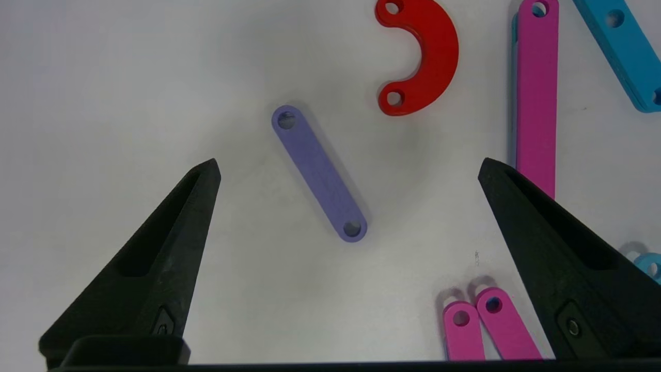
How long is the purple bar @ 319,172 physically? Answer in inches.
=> About 3.5 inches, I think.
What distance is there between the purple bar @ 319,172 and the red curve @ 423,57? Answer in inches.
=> Close to 3.5 inches.
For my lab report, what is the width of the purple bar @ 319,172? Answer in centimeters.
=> 1.9 centimeters wide.
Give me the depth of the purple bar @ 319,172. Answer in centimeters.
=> It's roughly 18.8 centimeters from the lens.
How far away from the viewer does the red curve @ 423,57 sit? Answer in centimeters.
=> That's 18.8 centimeters.
